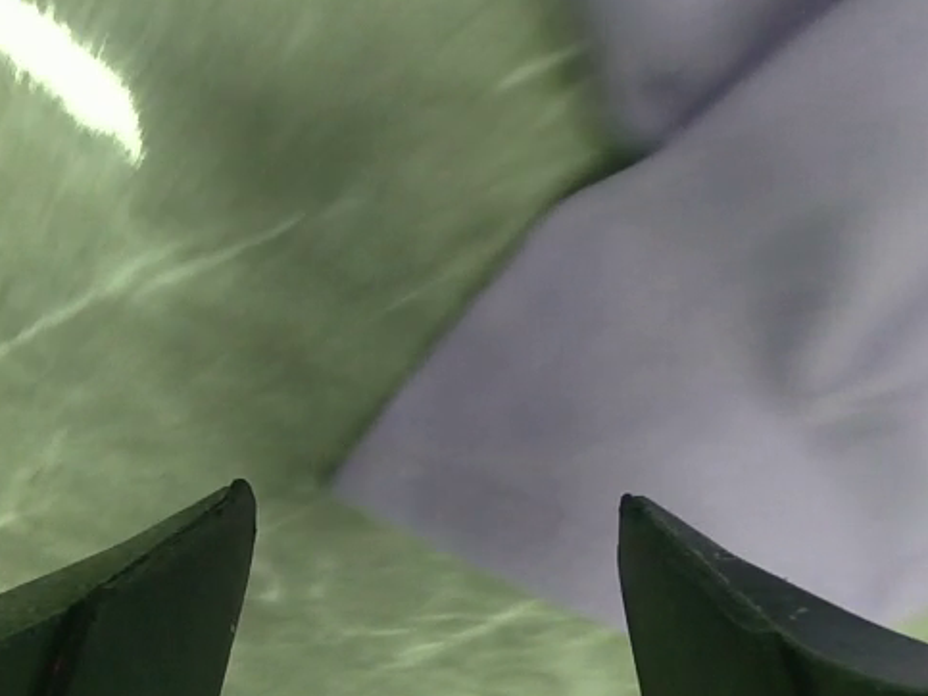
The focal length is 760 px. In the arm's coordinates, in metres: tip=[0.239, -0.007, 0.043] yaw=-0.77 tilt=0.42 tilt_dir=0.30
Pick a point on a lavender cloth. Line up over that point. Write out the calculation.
Lavender cloth: pixel (798, 331)
Where the gripper would land: (409, 417)
Error right in the picture ≈ 0.098 m
Error up in the picture ≈ 0.015 m
Picture right, in the arm's axes = (cos(yaw), sin(yaw)) = (cos(-0.77), sin(-0.77)) = (0.718, -0.696)
Picture up, in the arm's axes = (-sin(yaw), cos(yaw)) = (0.696, 0.718)
Move = error right × picture right + error up × picture up = 0.098 × (0.718, -0.696) + 0.015 × (0.696, 0.718) = (0.081, -0.057) m
New position = tip + move = (0.239, -0.007) + (0.081, -0.057) = (0.320, -0.064) m
Distance to move = √(0.081² + (-0.057)²) = 0.099 m
Lined up before moving (within 0.02 m)? 0.099 ≥ 0.02, so no
